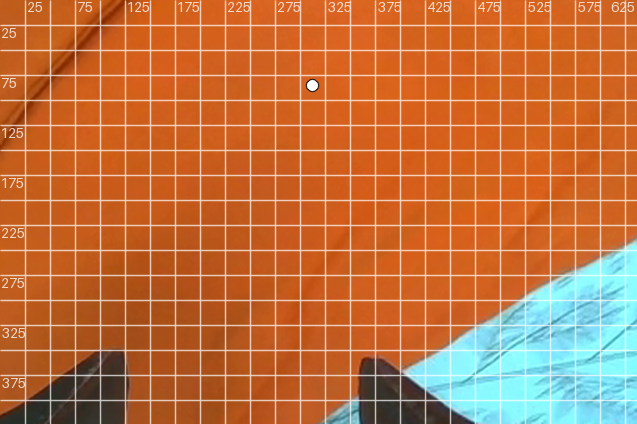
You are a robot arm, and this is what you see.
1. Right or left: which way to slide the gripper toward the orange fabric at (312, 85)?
right
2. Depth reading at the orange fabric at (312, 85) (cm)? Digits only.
20.3
